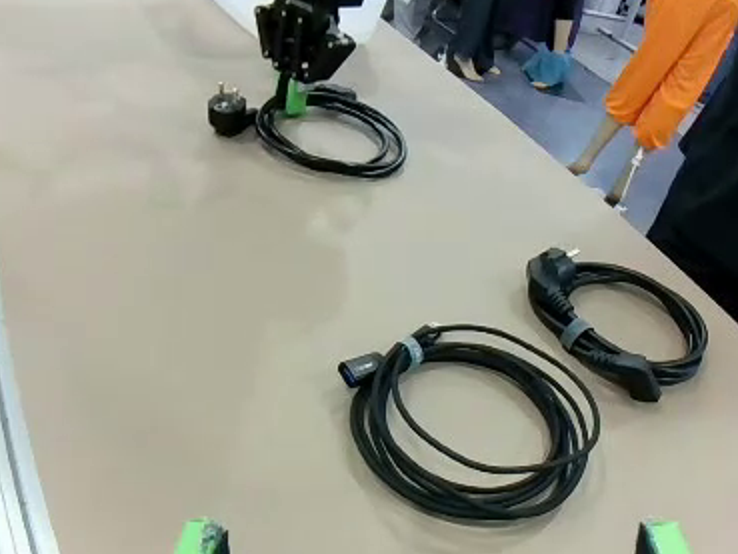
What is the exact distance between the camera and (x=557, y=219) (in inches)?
27.50

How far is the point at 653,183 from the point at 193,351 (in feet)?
9.851

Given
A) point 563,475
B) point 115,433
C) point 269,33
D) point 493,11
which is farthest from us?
point 493,11

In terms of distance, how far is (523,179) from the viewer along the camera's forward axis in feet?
2.451

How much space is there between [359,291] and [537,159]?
1.152ft

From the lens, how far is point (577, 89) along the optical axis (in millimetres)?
3810

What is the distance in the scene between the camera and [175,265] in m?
0.523

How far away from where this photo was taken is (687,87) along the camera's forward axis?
243.0 cm

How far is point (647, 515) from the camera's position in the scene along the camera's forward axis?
0.422 m

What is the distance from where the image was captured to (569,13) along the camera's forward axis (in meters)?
3.567

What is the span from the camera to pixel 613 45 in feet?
15.444

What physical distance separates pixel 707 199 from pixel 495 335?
0.399 metres

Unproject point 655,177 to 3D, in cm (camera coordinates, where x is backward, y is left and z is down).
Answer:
(-313.1, -130.4, -48.2)

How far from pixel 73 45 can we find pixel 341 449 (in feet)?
2.135

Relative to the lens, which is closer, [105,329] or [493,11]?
[105,329]

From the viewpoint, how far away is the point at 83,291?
48.2 cm

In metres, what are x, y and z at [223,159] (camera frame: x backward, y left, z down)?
(-0.655, 0.135, -0.110)

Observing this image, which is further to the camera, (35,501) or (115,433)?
(35,501)

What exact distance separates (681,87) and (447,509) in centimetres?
247.2

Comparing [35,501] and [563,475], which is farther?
[35,501]

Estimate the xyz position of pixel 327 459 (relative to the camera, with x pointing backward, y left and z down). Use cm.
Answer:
(-41.1, 2.5, 10.6)

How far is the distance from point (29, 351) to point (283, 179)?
0.291 meters

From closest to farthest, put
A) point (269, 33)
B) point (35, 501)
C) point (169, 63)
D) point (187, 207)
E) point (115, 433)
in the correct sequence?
point (115, 433) → point (35, 501) → point (187, 207) → point (269, 33) → point (169, 63)
